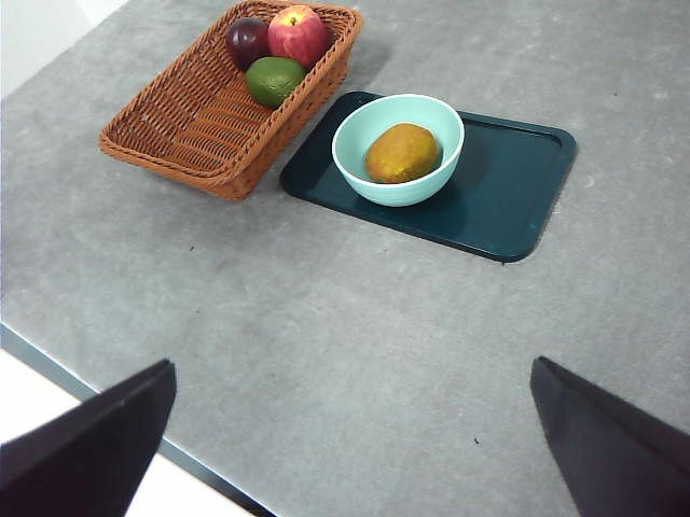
Operator: Which one is more in the foreground, the golden fruit at (402, 153) or pixel (106, 52)?
Robot: The golden fruit at (402, 153).
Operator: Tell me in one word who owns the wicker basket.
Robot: Unknown
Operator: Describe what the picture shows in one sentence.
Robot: A gray tabletop holds a brown woven basket with three fruits and a dark tray with a light teal bowl containing a yellowish-brown fruit, with two dark gripper fingers at the lower edges.
Operator: Work out how far the golden fruit at (402, 153) is from pixel (167, 297). Measure in cm.
Robot: Approximately 25.7 centimeters.
Operator: is pixel (343, 18) closer than 30 centimeters to the camera
Robot: No.
Operator: Would pixel (248, 50) be more than 20 centimeters from the camera in this shot?
Robot: Yes.
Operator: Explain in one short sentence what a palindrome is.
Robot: A palindrome is a word or phrase that reads the same forwards and backwards.
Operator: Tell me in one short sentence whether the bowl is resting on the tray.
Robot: Yes, the bowl is resting on the tray.
